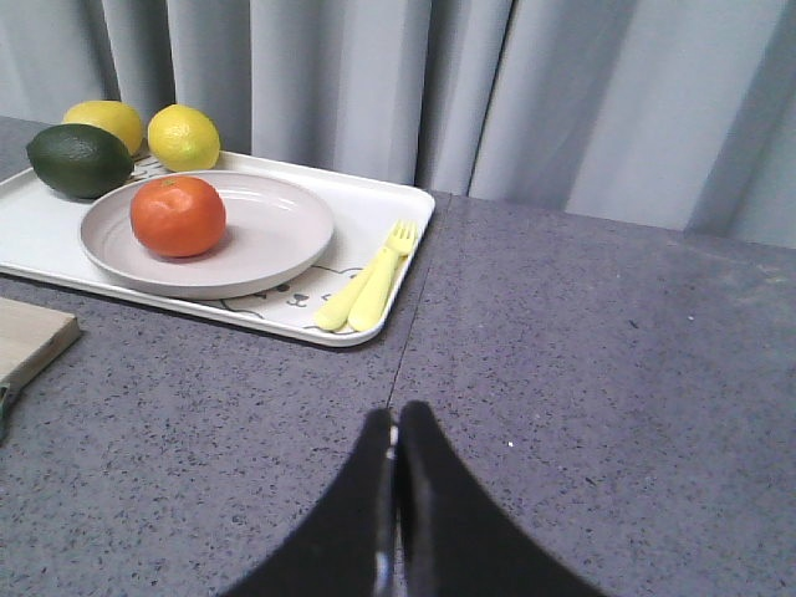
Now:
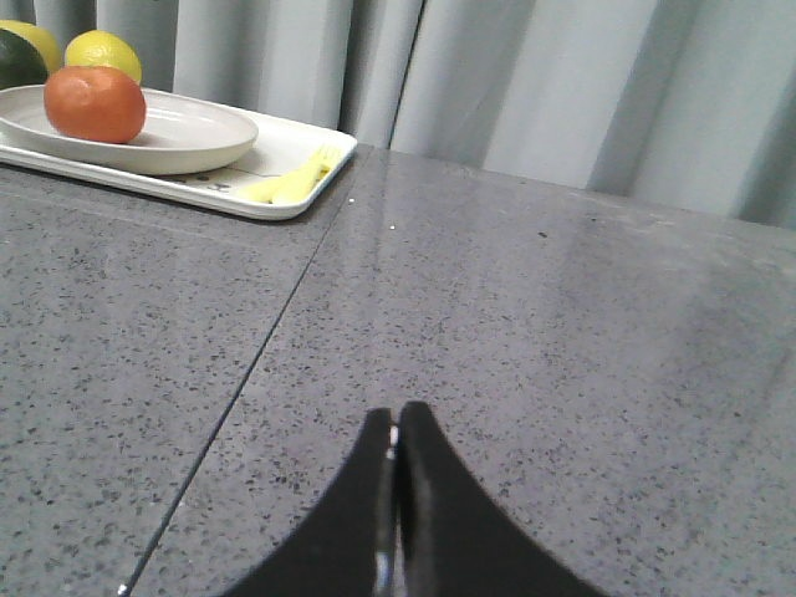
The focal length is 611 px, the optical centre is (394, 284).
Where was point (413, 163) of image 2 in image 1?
[494, 216]
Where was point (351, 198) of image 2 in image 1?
[428, 291]
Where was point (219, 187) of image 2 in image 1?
[298, 299]
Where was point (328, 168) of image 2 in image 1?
[407, 252]
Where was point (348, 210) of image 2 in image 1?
[426, 312]
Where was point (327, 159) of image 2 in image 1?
[405, 240]
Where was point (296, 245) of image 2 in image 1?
[373, 383]
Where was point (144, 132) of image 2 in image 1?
[226, 221]
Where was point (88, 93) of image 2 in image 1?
[170, 216]
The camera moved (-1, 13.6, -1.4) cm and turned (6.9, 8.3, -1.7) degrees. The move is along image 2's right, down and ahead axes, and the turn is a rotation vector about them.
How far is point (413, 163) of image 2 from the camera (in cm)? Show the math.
In image 1: (494, 216)
Lens distortion: small
Without the rotation = (494, 216) rotated by (-6.9, -8.3, 1.7) degrees = (405, 292)
Shift in y = 292 − 163 = 129 px
Pixels from centre = 292 − 284 = 8 px
Depth = (focal length × move down − pixels from centre × move ahead) / shift = (611 × 13.6 − 8 × (-1.4)) / 129 = (8309.6 − (-11.2)) / 129 = 8320.8 / 129 = 64.5 cm
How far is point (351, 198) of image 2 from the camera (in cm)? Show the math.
In image 1: (428, 291)
Lens distortion: small
Without the rotation = (428, 291) rotated by (-6.9, -8.3, 1.7) degrees = (338, 365)
Shift in y = 365 − 198 = 167 px
Pixels from centre = 365 − 284 = 81 px
Depth = (focal length × move down − pixels from centre × move ahead) / shift = (611 × 13.6 − 81 × (-1.4)) / 167 = (8309.6 − (-113.4)) / 167 = 8423 / 167 = 50.4 cm
